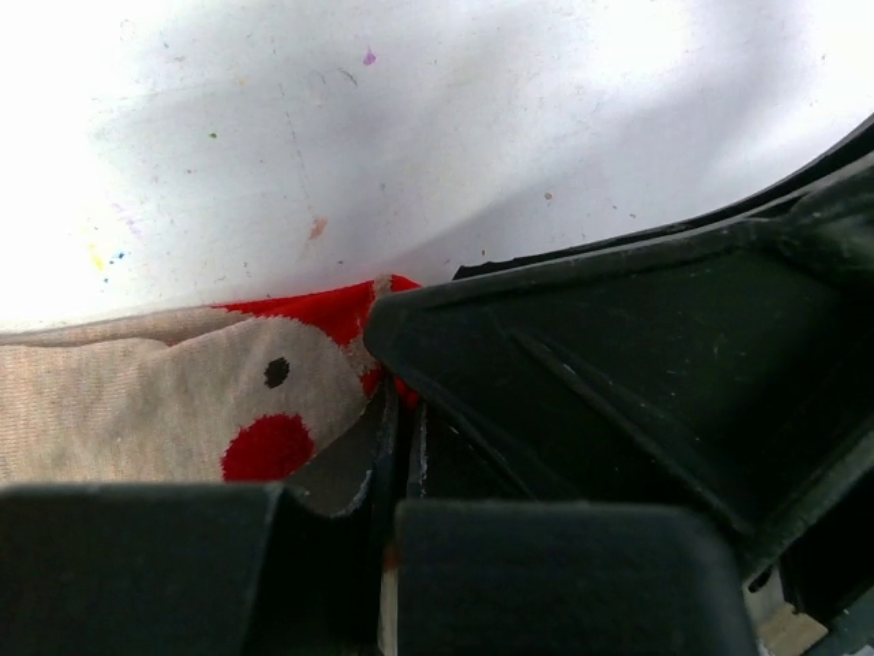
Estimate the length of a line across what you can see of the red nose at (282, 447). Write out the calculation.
Real span ≈ 2.0 cm
Opposite edges: (228, 447), (313, 447)
Span in pixels = 313 - 228 = 85 px
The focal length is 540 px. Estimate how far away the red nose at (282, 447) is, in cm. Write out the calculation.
Depth = focal length · real span / span in pixels = 540 · 2.0 / 85 = 12.7 cm
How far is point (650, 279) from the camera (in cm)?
8.3
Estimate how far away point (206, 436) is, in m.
0.121
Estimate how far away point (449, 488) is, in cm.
7.8
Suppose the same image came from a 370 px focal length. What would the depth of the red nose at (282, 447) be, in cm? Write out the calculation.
Depth = focal length · real span / span in pixels = 370 · 2.0 / 85 = 8.7 cm
